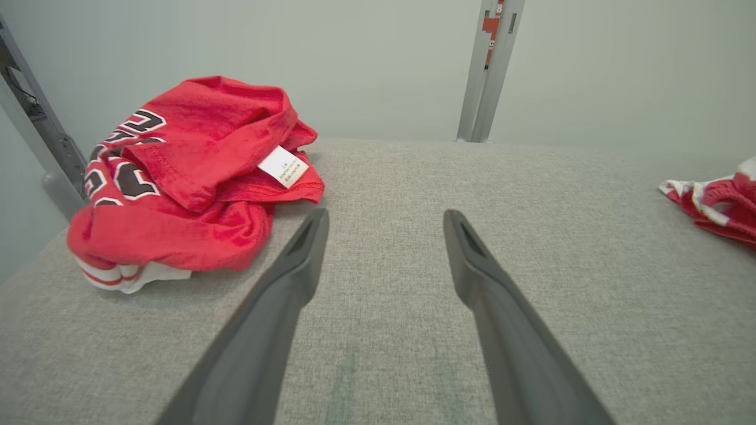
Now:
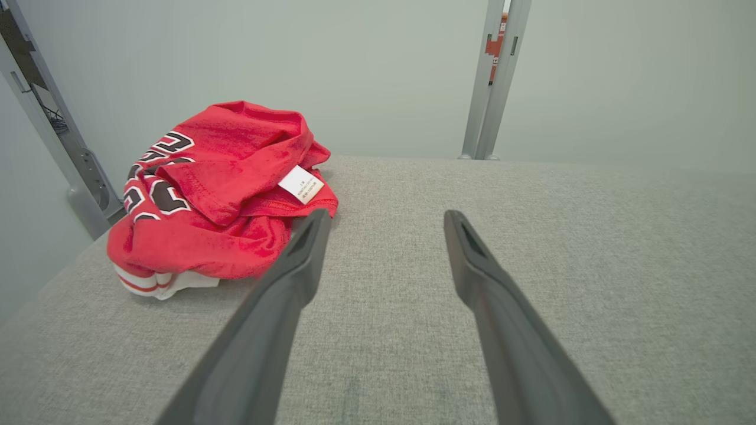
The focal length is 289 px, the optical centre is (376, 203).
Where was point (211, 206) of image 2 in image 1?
[183, 191]
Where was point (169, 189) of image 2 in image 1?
[135, 171]
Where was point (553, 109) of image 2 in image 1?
[551, 91]
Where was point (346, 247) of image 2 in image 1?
[333, 235]
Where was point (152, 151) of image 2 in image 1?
[119, 131]
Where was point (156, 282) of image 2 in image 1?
[120, 274]
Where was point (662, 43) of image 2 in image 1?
[664, 22]
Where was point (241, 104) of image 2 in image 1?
[217, 79]
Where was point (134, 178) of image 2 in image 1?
[97, 160]
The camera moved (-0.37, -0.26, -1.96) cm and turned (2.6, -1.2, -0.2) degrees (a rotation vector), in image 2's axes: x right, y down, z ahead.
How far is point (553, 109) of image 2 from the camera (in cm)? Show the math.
Match in image 1: (551, 91)
Lens distortion: small
Without the rotation = (551, 91) rotated by (-2.6, 1.2, 0.2) degrees = (557, 105)
Disparity in x = 557 - 553 = 4 px, too small to triangulate
Depth by eye ~ 63.4 cm
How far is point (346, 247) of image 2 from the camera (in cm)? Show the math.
Match in image 1: (333, 235)
Lens distortion: small
Without the rotation = (333, 235) rotated by (-2.6, 1.2, 0.2) degrees = (339, 248)
Disparity in x = 339 - 346 = -7 px, too small to triangulate
Depth by eye ~ 23.9 cm
